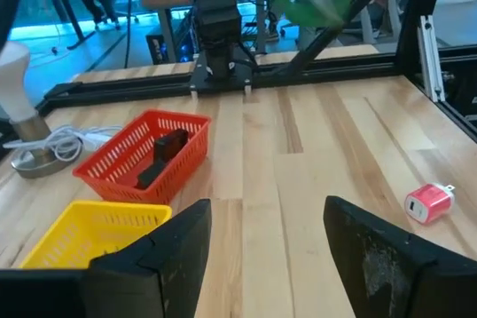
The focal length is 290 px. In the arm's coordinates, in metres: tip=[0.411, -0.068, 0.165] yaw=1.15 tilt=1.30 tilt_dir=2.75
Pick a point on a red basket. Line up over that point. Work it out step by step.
Red basket: pixel (110, 170)
Going straight down, the gripper lands: below the picture
Error right in the picture ≈ -0.202 m
Error up in the picture ≈ 0.220 m
Picture right, in the arm's axes = (cos(yaw), sin(yaw)) = (cos(1.15), sin(1.15)) = (0.408, 0.913)
Picture up, in the arm's axes = (-sin(yaw), cos(yaw)) = (-0.913, 0.408)
Move = error right × picture right + error up × picture up = -0.202 × (0.408, 0.913) + 0.220 × (-0.913, 0.408) = (-0.283, -0.095) m
New position = tip + move = (0.411, -0.068) + (-0.283, -0.095) = (0.128, -0.163) m
Distance to move = √((-0.283)² + (-0.095)²) = 0.299 m
Lined up before the move (within 0.02 m)? 0.299 ≥ 0.02, so no
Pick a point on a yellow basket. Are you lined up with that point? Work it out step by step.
Yellow basket: pixel (97, 226)
Going straight down, the gripper lands: below the picture
Error right in the picture ≈ -0.180 m
Error up in the picture ≈ 0.126 m
Picture right, in the arm's axes = (cos(yaw), sin(yaw)) = (cos(1.15), sin(1.15)) = (0.408, 0.913)
Picture up, in the arm's axes = (-sin(yaw), cos(yaw)) = (-0.913, 0.408)
Move = error right × picture right + error up × picture up = -0.180 × (0.408, 0.913) + 0.126 × (-0.913, 0.408) = (-0.188, -0.113) m
New position = tip + move = (0.411, -0.068) + (-0.188, -0.113) = (0.223, -0.181) m
Distance to move = √((-0.188)² + (-0.113)²) = 0.219 m
Lined up (within 0.02 m)? 0.219 ≥ 0.02, so no
